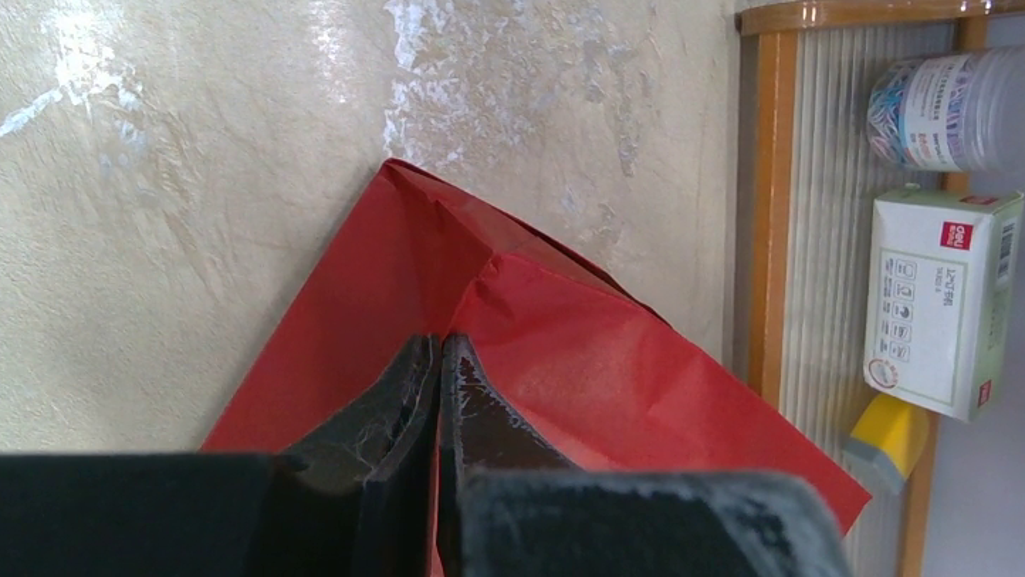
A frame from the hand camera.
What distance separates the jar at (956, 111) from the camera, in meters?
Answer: Maybe 0.275 meters.
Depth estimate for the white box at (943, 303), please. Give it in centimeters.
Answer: Roughly 30.5 centimeters from the viewpoint.
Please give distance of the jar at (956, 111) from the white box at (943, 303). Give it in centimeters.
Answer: Straight line: 9.7 centimeters.
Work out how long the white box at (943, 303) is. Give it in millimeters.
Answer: I'd say 114 millimeters.
